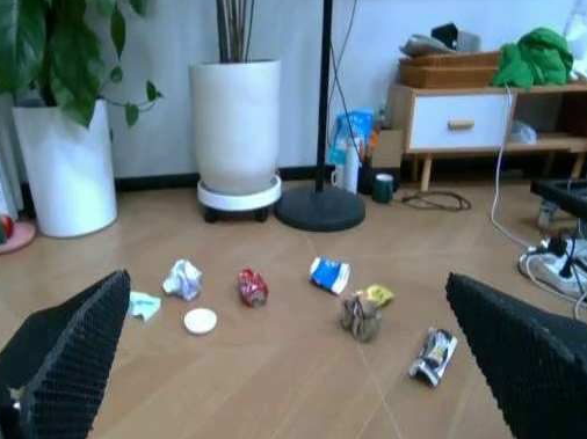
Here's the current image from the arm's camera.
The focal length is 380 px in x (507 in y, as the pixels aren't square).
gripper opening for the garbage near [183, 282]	11 cm
